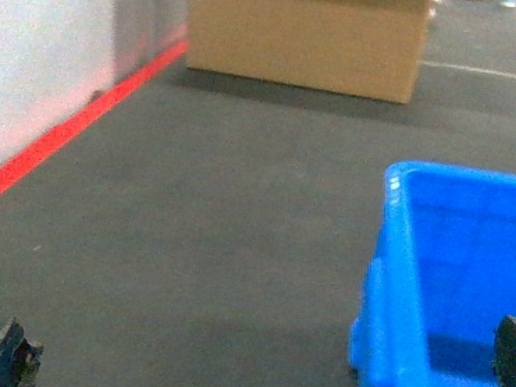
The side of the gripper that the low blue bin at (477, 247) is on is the right.
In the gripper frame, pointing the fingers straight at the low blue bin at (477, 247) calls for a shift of 20.0 centimetres right and 17.7 centimetres down.
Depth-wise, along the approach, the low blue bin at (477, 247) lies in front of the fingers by 29.0 centimetres.
